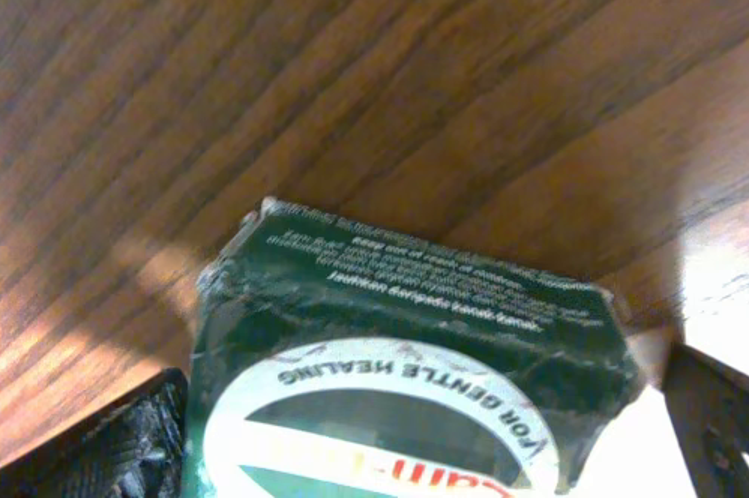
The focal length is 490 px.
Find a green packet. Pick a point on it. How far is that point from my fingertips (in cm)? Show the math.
Where the fingertips would meet: at (416, 404), depth ≈ 9.5 cm
Green packet: at (416, 371), depth ≈ 6.8 cm
Forward = object depth - fingertip depth = 6.8 - 9.5 = -2.7 cm
Right of the fingertips ≈ 0.0 cm
Down from the fingertips ≈ -1.5 cm
Distance = sqrt(forward^2 + right^2 + down^2) = sqrt((-2.7)^2 + 0.0^2 + (-1.5)^2) = 3.1 cm
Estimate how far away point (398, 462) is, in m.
0.073
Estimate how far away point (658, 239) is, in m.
0.084
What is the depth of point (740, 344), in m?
0.092
